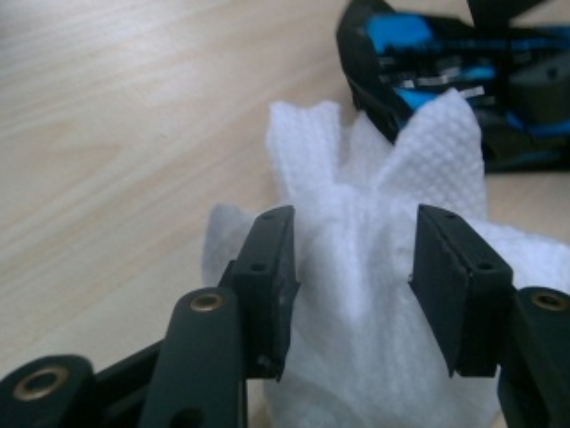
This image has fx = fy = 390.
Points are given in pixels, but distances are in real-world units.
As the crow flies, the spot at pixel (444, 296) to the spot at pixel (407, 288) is 2.1 centimetres.
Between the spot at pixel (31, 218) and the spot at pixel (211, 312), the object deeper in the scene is the spot at pixel (31, 218).
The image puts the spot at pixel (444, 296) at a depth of 7.0 centimetres.
